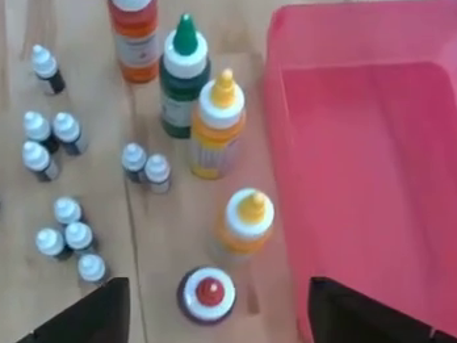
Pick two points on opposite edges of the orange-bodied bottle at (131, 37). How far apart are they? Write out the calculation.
True size ≈ 3.1 cm
Opposite edges: (115, 38), (157, 36)
Size in the image = √((157 − 115)² + (38 − 36)²) = 42 px
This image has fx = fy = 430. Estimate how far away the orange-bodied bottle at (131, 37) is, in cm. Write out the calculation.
Depth = focal length × true size ÷ size in the image = 430 × 3.1 ÷ 42 = 31.7 cm
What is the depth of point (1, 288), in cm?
31.8
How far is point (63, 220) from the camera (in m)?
0.295
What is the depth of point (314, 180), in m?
0.346
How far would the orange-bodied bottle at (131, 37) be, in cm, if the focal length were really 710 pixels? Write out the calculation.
Depth = focal length × true size ÷ size in the image = 710 × 3.1 ÷ 42 = 52.4 cm
